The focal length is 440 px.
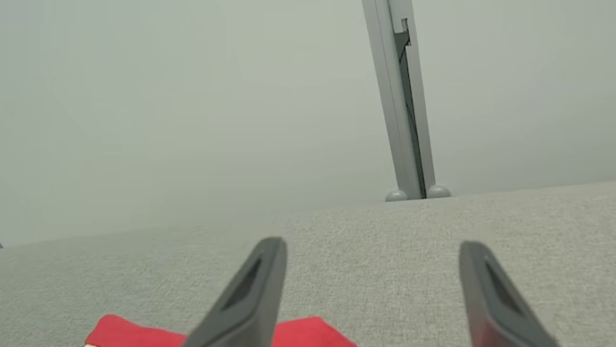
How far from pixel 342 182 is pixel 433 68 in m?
0.240

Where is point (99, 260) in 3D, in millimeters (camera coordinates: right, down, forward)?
(-215, 91, 484)

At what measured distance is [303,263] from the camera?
1.170 feet

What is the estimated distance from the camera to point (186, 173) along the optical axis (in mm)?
855

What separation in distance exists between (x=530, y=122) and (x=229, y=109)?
477 mm

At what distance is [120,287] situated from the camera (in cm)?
40.5

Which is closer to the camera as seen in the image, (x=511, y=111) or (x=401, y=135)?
(x=511, y=111)

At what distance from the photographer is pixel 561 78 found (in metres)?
0.583

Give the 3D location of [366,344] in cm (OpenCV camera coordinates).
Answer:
(3.3, 10.0, 24.8)

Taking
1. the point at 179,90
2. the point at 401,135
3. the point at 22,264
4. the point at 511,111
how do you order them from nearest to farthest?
the point at 22,264
the point at 511,111
the point at 401,135
the point at 179,90

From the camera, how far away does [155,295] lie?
37.4 centimetres

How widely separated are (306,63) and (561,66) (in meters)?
0.365

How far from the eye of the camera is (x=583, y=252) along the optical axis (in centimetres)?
27.2

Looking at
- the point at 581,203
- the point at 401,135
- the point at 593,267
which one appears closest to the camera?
the point at 593,267

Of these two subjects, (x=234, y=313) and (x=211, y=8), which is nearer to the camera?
(x=234, y=313)

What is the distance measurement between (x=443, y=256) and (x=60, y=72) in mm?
779

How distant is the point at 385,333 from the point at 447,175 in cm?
48.9

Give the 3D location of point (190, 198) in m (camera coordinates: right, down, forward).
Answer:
(-0.220, 0.050, 0.879)

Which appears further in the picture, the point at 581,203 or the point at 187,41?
the point at 187,41

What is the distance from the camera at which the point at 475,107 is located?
2.101 ft

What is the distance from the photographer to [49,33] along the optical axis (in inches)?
32.20

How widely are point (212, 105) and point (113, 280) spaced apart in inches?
16.31

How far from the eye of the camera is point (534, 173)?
647 mm
